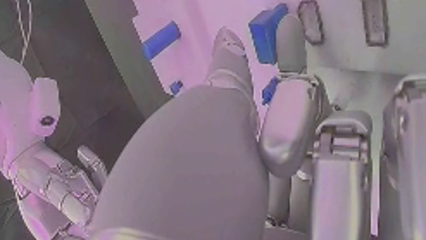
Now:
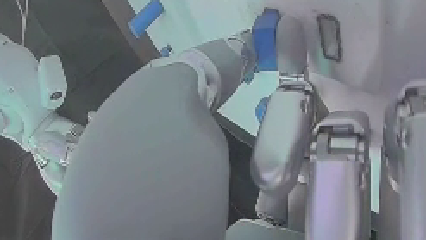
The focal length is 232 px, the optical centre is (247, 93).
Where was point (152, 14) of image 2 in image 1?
[166, 39]
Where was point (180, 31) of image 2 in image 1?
[196, 59]
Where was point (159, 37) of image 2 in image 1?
[169, 69]
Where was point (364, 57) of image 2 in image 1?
[412, 34]
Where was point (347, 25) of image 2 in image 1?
out of view
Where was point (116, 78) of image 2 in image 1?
[115, 136]
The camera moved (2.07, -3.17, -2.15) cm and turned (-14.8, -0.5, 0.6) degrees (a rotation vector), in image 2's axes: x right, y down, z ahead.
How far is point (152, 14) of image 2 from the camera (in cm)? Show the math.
In image 1: (166, 39)
Lens distortion: too large to triangulate
Depth by eye ≈ 21.9 cm
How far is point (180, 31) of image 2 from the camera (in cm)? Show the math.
In image 1: (196, 59)
Lens distortion: too large to triangulate
Depth by eye ≈ 24.1 cm
